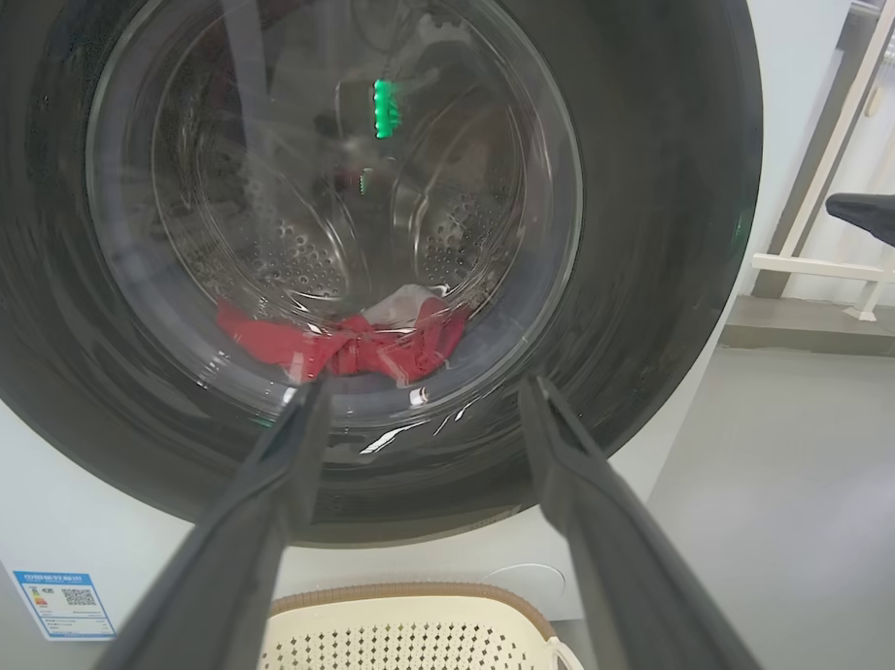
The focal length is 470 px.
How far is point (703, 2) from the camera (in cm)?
22.2
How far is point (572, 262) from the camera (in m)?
0.323
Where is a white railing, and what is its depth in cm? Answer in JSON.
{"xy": [892, 270], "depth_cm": 151.4}
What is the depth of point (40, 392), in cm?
29.5
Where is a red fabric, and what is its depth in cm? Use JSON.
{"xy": [404, 355], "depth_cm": 40.7}
